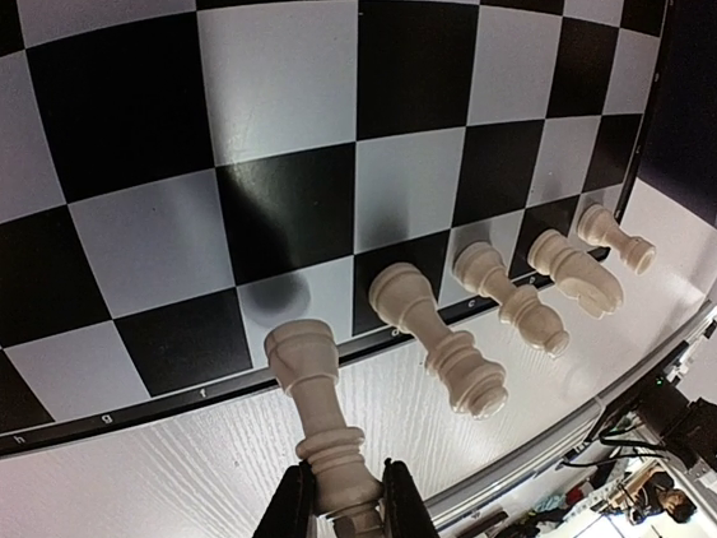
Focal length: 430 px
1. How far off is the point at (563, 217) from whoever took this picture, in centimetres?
Roughly 15.1cm.
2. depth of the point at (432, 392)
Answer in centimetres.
Roughly 21.5cm.
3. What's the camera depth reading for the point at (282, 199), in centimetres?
Roughly 9.5cm.
